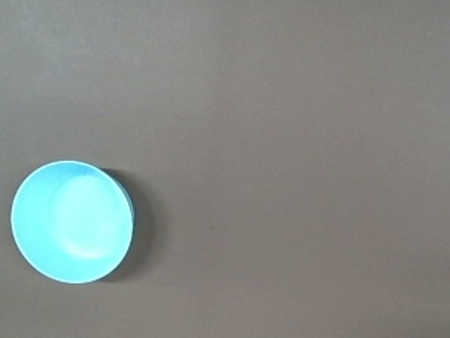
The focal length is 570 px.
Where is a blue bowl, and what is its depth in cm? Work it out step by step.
Location: (74, 220)
Endpoints: (73, 161), (73, 282)
Size in the image = 282 - 161 = 121 px
Actual size ≈ 11.8 cm
Depth = focal length * actual size / size in the image = 570 * 11.8 / 121 = 55.6 cm
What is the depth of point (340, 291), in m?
0.577
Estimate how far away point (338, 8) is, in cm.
53.8
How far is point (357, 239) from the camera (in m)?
0.568
